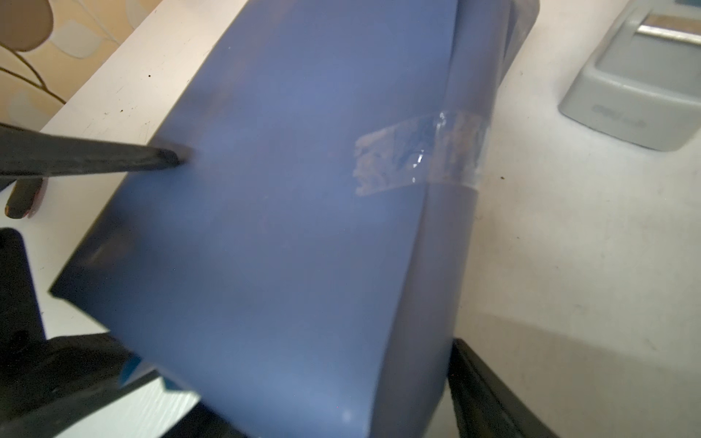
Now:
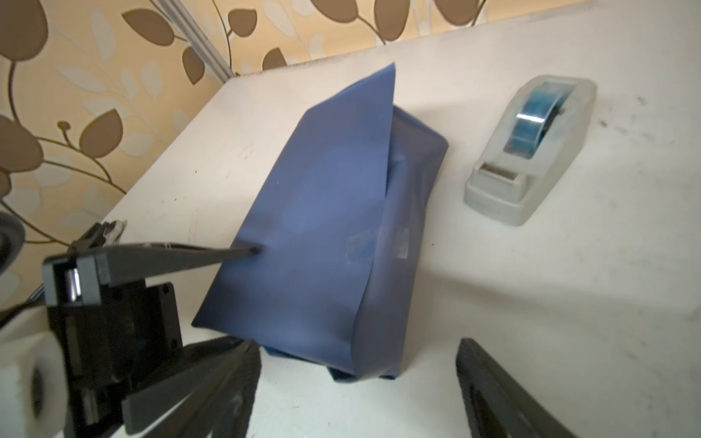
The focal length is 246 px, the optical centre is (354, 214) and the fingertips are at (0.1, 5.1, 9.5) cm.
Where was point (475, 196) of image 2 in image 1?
[596, 92]
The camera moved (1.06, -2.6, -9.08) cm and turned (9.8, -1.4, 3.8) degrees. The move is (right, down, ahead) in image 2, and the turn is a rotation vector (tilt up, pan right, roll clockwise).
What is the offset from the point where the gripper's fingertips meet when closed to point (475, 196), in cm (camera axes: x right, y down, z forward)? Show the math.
Same point in image 1: (596, 92)
Lens distortion: small
With the camera's turn undone = (596, 92) rotated by (-9.8, 1.4, -3.8) degrees = (583, 124)
Shift in x = 583 - 475 = 108 px
Pixels from centre = 583 - 354 = 229 px
Depth = (focal length * move right - pixels from centre * move ahead) / shift = (246 * 1.06 - 229 * (-9.08)) / 108 = (260.76 - (-2079.32)) / 108 = 2340.08 / 108 = 21.7 cm
Right of the camera = (x - centre x) * depth / focal length = (475 - 354) * 21.7 / 246 = 10.7 cm
Down from the camera = (y - centre y) * depth / focal length = (196 - 214) * 21.7 / 246 = -1.6 cm
Offset = (right, down, depth) - fingertips = (10.7, -1.6, 21.7) - (0.1, 5.1, 9.5) = (10.6, -6.7, 12.2) cm
Would the fingertips close on that exact spot? no
